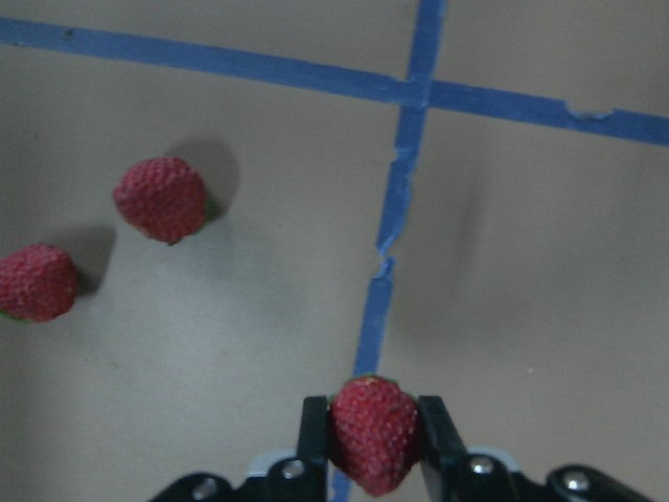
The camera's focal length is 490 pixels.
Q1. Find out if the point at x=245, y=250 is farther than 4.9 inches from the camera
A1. Yep.

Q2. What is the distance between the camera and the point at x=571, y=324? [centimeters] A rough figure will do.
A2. The point at x=571, y=324 sits about 19 centimeters away.

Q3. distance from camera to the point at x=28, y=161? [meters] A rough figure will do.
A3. I'd estimate 0.20 meters.

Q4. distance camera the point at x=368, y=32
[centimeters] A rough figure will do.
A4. Depth: 18 centimeters.

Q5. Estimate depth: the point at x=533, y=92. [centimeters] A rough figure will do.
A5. 18 centimeters or so.

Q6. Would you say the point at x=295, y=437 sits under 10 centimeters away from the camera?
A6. Nope.

